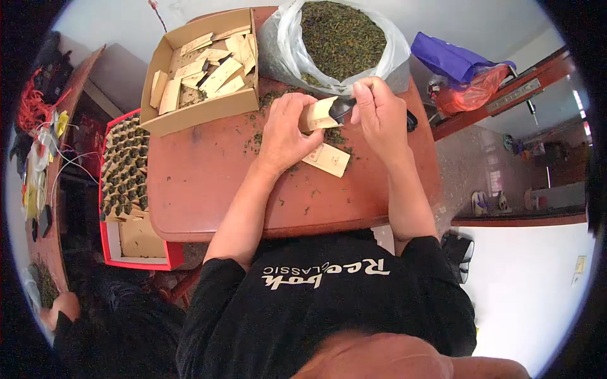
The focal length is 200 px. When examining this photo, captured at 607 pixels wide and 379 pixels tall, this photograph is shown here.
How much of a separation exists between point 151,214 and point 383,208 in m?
0.547

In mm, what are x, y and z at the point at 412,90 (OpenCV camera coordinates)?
(323, -290, 460)

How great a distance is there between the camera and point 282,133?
0.287 metres

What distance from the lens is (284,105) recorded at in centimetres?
29.0

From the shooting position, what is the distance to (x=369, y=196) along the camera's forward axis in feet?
1.313

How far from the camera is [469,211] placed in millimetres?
1339

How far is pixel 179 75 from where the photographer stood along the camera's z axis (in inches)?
14.63

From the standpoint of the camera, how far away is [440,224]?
1.303 metres

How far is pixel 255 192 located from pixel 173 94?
0.344m

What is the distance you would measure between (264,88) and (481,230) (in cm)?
186.3

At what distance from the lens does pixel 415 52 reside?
0.450 m

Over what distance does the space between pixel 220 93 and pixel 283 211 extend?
30.1 cm

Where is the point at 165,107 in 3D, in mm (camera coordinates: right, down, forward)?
(-338, -199, 356)

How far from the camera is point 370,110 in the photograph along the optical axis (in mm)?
223

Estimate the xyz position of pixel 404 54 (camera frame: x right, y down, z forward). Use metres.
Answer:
(0.218, -0.290, 0.304)

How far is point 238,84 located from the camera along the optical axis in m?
0.366

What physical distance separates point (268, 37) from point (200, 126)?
0.256m

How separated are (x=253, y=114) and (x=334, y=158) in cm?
19.7
